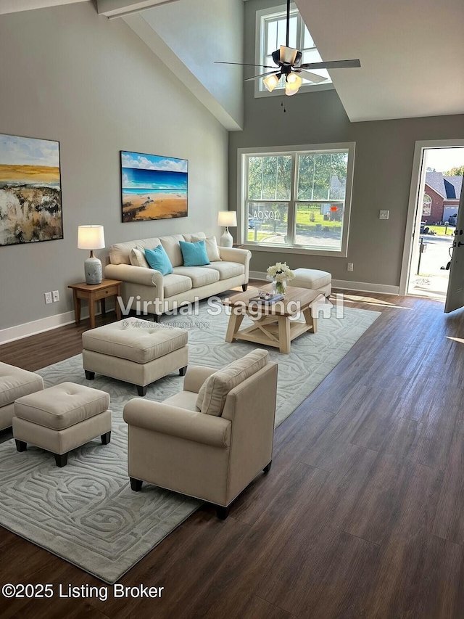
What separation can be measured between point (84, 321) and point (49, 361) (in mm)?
1333

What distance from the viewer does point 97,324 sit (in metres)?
5.62

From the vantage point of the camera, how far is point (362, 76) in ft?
19.7

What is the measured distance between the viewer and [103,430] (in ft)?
9.88

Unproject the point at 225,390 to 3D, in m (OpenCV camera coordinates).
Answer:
(-0.03, 0.40, 2.30)

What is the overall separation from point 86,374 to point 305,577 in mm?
2615

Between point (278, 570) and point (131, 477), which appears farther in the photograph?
point (131, 477)

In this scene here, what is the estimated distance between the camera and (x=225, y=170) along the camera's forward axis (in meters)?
8.50

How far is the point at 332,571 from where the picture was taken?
207 centimetres

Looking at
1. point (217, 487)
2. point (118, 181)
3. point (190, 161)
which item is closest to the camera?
point (217, 487)

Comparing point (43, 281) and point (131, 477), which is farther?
point (43, 281)

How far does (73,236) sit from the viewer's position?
556 cm

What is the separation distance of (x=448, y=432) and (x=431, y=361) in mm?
1494

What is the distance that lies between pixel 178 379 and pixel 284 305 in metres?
1.46

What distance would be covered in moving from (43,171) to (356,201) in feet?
15.5

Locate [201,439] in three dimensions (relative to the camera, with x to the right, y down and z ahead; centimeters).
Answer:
(-15, 63, 228)

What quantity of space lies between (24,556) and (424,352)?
13.5ft

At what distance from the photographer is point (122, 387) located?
3.93 m

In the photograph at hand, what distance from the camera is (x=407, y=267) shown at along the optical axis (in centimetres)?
730

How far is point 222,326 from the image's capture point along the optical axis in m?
5.63

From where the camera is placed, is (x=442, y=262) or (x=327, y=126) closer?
(x=327, y=126)

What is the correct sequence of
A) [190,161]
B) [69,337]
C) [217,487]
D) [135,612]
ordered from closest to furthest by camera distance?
[135,612], [217,487], [69,337], [190,161]

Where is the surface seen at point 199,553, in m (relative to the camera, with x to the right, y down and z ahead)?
(-0.15, 1.11, 2.16)
